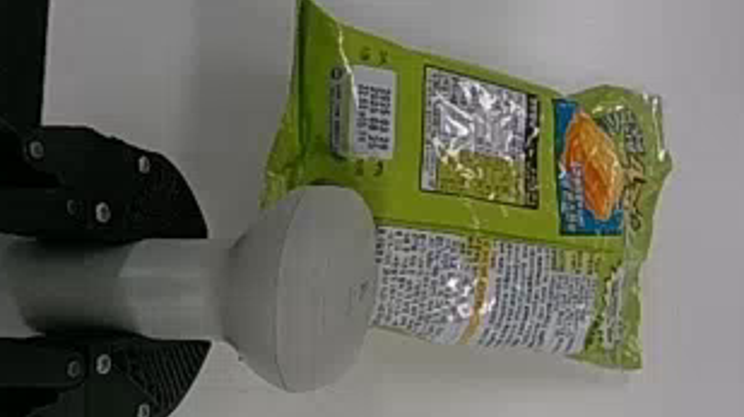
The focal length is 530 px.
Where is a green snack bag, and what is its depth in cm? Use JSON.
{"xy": [506, 172], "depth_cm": 25.1}
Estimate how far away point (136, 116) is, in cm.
24.3
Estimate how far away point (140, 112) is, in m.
0.244
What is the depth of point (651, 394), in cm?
34.6
